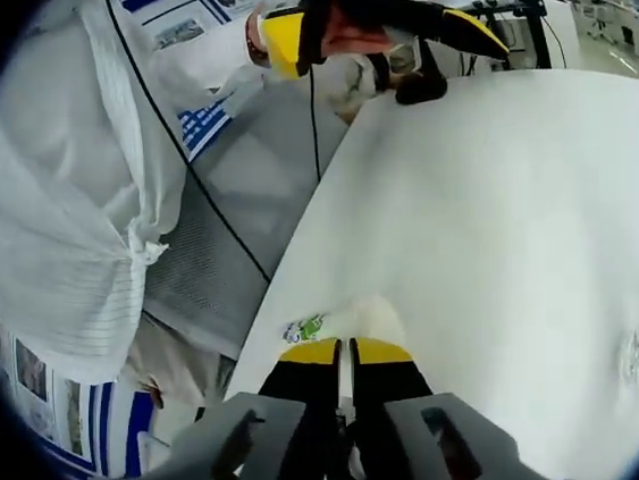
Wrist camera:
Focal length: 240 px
As far as I can tell, the spot at pixel column 432, row 233 is 20 centimetres from the camera.
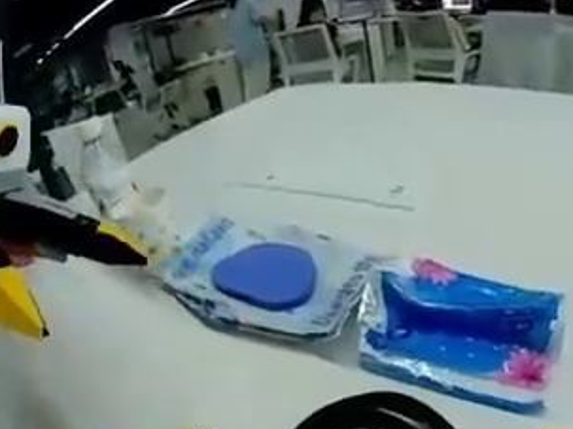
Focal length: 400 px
As far as I can tell, the spot at pixel column 165, row 40 is 521 centimetres from the camera.
